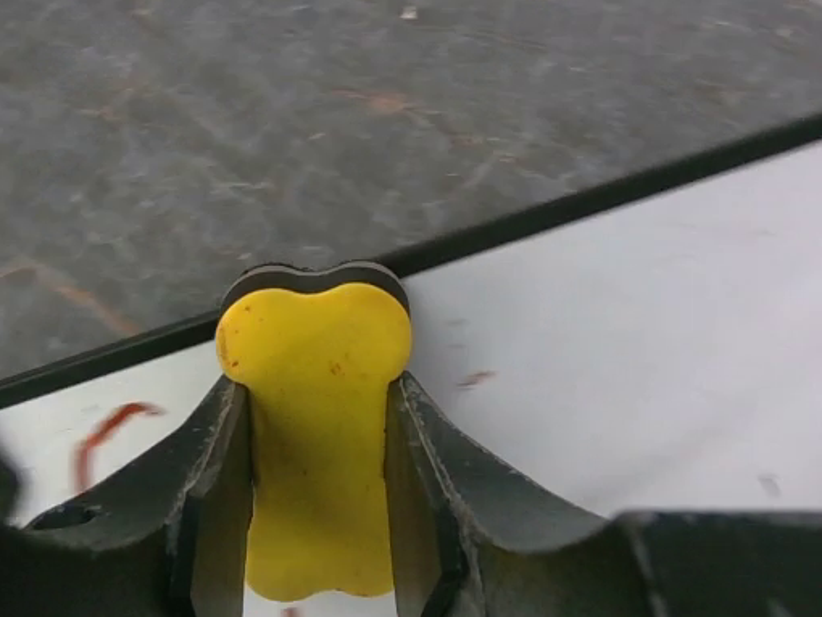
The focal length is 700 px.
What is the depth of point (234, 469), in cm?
9.3
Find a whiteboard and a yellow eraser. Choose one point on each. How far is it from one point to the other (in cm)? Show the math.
Whiteboard: pixel (777, 319), depth: about 15.7 cm
Yellow eraser: pixel (313, 345), depth: about 13.2 cm
Gap across the image: about 10.5 cm
Depth gap = 15.7 - 13.2 = 2.5 cm
Total distance = sqrt(gap across the image^2 + depth gap^2) = sqrt(10.5^2 + 2.5^2) = 10.8 cm
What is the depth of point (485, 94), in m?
0.339
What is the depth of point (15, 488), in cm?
15.5
